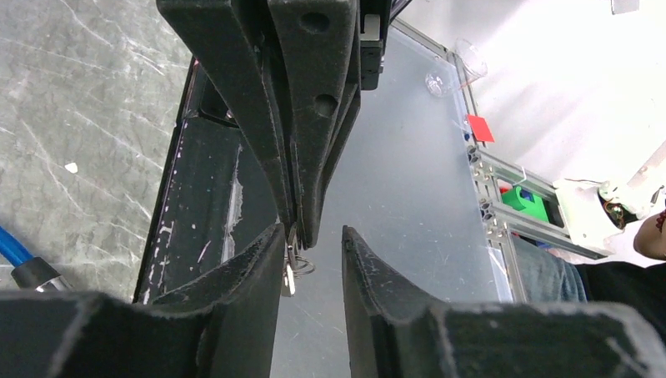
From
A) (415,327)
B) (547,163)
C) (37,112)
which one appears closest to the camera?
(415,327)

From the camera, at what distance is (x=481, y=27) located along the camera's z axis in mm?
966

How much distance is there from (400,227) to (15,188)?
41.8 centimetres

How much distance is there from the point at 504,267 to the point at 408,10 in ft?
2.04

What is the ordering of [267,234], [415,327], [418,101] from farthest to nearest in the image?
[418,101]
[267,234]
[415,327]

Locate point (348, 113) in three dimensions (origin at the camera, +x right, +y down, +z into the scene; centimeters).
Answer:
(0.7, -3.7, 17.6)

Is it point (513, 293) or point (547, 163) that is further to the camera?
point (547, 163)

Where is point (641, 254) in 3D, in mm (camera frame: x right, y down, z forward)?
(735, 155, 860)

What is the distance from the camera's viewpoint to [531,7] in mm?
924

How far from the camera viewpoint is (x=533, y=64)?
1107mm

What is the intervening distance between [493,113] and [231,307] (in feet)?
4.59

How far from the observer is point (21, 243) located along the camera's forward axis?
267 mm

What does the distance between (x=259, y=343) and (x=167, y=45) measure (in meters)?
0.42

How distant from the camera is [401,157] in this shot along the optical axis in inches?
22.58

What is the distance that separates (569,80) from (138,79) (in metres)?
1.28

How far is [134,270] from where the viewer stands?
0.30 meters

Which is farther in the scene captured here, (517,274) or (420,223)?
(517,274)

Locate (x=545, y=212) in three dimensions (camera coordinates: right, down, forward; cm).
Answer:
(45.7, 5.0, 77.6)

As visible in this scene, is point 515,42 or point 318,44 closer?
point 318,44

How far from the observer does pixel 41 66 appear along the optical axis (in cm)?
32.8

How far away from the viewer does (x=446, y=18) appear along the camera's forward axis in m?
0.93

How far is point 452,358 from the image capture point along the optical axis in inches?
1.24

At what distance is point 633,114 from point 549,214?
0.90m
